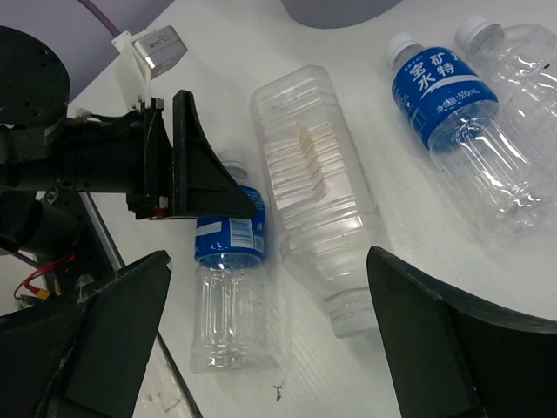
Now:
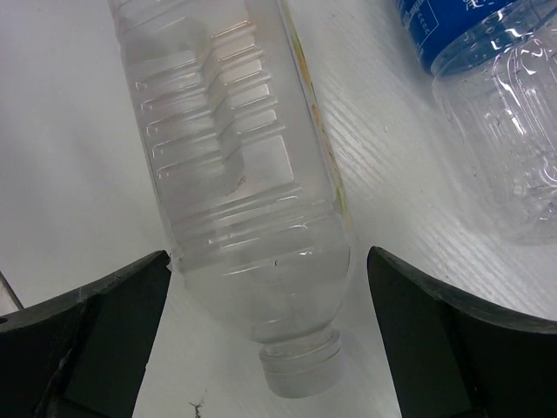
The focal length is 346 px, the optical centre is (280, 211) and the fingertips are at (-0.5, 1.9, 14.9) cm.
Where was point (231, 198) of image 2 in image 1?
[318, 204]
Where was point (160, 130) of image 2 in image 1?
[278, 175]
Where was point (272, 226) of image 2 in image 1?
[341, 217]
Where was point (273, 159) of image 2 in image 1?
[341, 184]
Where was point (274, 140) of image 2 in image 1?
[342, 175]
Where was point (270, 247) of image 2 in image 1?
[339, 228]
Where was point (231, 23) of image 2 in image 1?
[319, 123]
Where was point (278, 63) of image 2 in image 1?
[343, 140]
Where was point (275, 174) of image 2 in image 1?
[342, 191]
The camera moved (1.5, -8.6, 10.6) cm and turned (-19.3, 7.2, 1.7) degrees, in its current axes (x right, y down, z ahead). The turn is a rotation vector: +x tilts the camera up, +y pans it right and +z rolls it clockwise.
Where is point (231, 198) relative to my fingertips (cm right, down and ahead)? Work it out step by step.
In image 1: (318, 204)
Lens distortion: small
With the camera's turn undone = (318, 204) rotated by (19.3, -7.2, -1.7) degrees = (273, 82)
Shift in y = 82 - 198 = -116 px
Pixels from centre = 82 - 211 = -129 px
Depth = (focal length * move down - pixels from centre * move ahead) / shift = (346 * (-8.6) - (-129) * 10.6) / (-116) = (-2975.6 - (-1367.4)) / (-116) = -1608.2 / (-116) = 13.9 cm
Right of the camera = (x - centre x) * depth / focal length = (231 - 280) * 13.9 / 346 = -2.0 cm
Down from the camera = (y - centre y) * depth / focal length = (198 - 211) * 13.9 / 346 = -0.5 cm
Offset = (right, down, depth) - fingertips = (-2.0, -0.5, 13.9) - (-0.5, 1.9, 14.9) = (-1.5, -2.4, -1.0) cm
Is that point where the fingertips would close? no
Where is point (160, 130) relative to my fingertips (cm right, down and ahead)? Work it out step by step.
In image 1: (278, 175)
Lens distortion: small
With the camera's turn undone = (278, 175) rotated by (19.3, -7.2, -1.7) degrees = (228, 48)
Shift in y = 48 - 130 = -82 px
Pixels from centre = 48 - 211 = -163 px
Depth = (focal length * move down - pixels from centre * move ahead) / shift = (346 * (-8.6) - (-163) * 10.6) / (-82) = (-2975.6 - (-1727.8)) / (-82) = -1247.8 / (-82) = 15.2 cm
Right of the camera = (x - centre x) * depth / focal length = (160 - 280) * 15.2 / 346 = -5.3 cm
Down from the camera = (y - centre y) * depth / focal length = (130 - 211) * 15.2 / 346 = -3.6 cm
Offset = (right, down, depth) - fingertips = (-5.3, -3.6, 15.2) - (-0.5, 1.9, 14.9) = (-4.8, -5.5, 0.3) cm
Is that point where the fingertips would close? no
